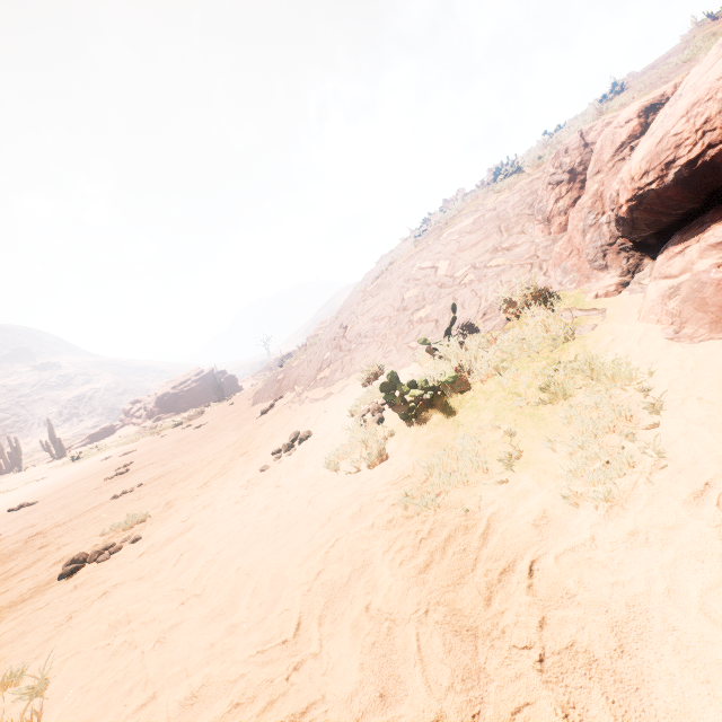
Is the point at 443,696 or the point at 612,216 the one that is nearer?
the point at 443,696

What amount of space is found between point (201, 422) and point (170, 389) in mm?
32377

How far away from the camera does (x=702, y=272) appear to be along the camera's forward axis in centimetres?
257

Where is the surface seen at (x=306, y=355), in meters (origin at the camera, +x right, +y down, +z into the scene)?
(-2.11, -0.20, 13.93)

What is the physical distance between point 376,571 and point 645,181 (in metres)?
3.54

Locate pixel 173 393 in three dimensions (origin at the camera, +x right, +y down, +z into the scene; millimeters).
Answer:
(-23056, 3947, 44312)

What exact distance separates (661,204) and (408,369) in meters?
3.27

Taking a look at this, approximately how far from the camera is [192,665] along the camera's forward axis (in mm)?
2020

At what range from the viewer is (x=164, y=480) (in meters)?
7.51

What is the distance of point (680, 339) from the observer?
2.58 meters

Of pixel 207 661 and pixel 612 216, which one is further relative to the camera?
pixel 612 216

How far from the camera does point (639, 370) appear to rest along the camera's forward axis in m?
2.56

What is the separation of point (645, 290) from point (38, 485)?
807 inches

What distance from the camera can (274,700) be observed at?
1.62 m

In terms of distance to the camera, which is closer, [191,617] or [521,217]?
[191,617]

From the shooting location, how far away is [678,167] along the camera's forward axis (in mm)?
2670

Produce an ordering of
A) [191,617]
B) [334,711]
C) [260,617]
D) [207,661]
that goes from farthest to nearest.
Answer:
[191,617] > [260,617] > [207,661] > [334,711]

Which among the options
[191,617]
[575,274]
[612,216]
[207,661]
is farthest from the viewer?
[575,274]

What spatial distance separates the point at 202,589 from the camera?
2748mm

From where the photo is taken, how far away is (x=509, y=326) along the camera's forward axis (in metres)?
4.39

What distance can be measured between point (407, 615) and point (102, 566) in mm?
3883

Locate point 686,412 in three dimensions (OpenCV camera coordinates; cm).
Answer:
(184, 29, 204)

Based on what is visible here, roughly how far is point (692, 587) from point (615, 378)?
5.21 ft
